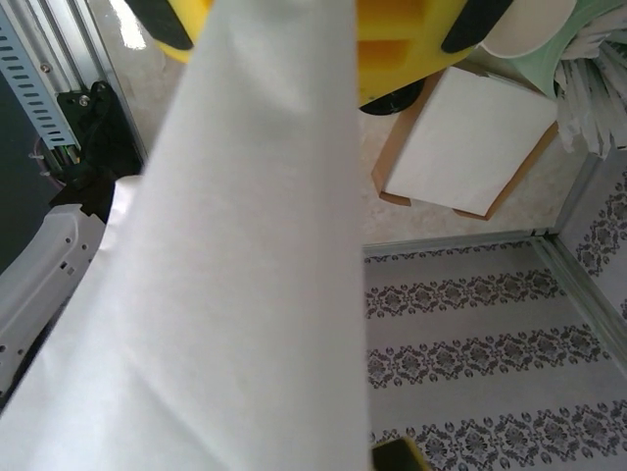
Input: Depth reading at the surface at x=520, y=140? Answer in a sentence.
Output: From where the picture was taken, the surface at x=520, y=140 is about 55.3 cm away.
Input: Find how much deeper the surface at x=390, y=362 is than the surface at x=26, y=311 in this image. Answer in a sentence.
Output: Along the optical axis, the surface at x=390, y=362 is offset behind the surface at x=26, y=311 by 28.4 cm.
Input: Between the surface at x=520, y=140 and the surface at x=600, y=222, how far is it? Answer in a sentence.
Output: The distance of the surface at x=600, y=222 from the surface at x=520, y=140 is about 27.4 cm.
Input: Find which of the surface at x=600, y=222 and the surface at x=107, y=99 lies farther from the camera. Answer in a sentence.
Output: Of the pair the surface at x=600, y=222 and the surface at x=107, y=99, the one farther out is the surface at x=600, y=222.
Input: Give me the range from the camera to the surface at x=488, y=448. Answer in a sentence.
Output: The surface at x=488, y=448 appears at a camera distance of 54.5 cm.
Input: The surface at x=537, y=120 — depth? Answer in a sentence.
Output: The camera is separated from the surface at x=537, y=120 by 53.5 cm.
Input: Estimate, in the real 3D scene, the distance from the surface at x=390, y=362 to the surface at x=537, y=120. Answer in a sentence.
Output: A string stretched from the surface at x=390, y=362 to the surface at x=537, y=120 would measure 43.3 cm.
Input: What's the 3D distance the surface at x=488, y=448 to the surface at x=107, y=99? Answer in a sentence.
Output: As the crow flies, the surface at x=488, y=448 to the surface at x=107, y=99 is 70.1 cm.
